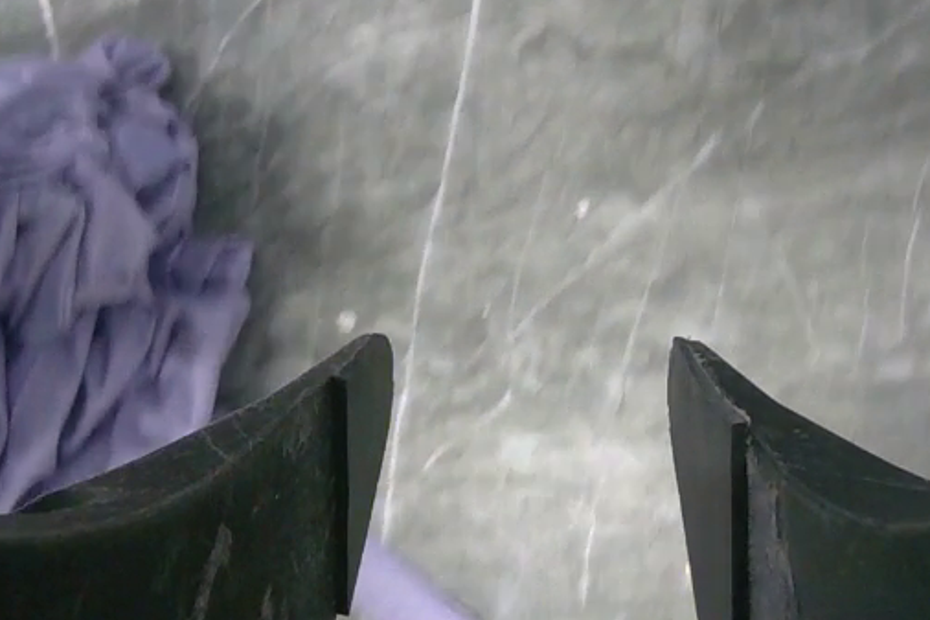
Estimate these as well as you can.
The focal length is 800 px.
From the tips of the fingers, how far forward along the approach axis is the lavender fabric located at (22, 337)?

about 6.2 centimeters

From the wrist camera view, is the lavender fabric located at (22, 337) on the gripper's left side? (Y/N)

Y

